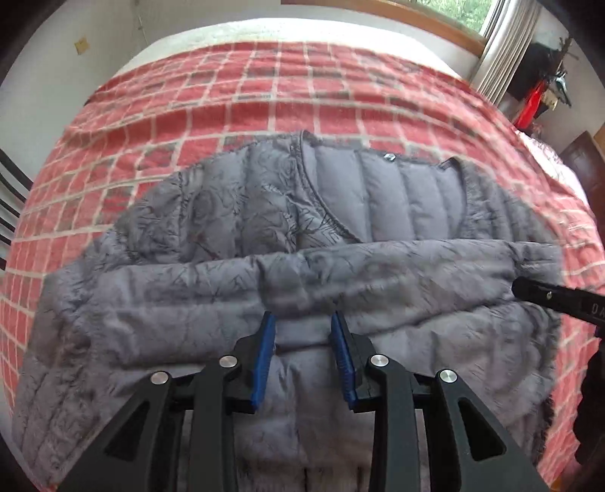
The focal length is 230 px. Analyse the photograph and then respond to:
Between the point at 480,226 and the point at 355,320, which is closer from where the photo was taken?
the point at 355,320

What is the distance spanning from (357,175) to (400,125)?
4.68 inches

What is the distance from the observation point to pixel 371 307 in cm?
12.4

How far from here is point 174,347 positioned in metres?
0.111

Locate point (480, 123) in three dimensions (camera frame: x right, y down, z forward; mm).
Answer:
(306, -232, 259)

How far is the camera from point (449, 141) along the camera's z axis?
22.3cm

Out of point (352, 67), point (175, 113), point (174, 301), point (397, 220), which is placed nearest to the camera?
point (174, 301)

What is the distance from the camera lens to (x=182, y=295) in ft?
0.407

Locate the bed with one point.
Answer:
[287,32]

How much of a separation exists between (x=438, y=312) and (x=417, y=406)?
76mm

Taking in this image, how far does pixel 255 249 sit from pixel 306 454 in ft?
0.417

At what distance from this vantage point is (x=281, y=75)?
10.15 inches

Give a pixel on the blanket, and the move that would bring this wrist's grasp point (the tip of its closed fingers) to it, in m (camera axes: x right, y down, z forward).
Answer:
(264,98), offset (-0.041, -0.215, 0.087)

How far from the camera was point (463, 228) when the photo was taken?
167 millimetres

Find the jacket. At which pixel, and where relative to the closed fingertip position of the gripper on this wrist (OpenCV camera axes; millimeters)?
[287, 287], offset (-7, -20, -5)

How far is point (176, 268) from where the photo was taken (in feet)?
0.432

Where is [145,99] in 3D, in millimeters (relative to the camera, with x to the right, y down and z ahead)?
(-246, -251, 241)

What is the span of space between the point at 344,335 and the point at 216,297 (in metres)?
0.073

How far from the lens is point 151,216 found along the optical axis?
0.153 m

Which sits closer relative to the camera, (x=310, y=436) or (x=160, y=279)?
(x=310, y=436)
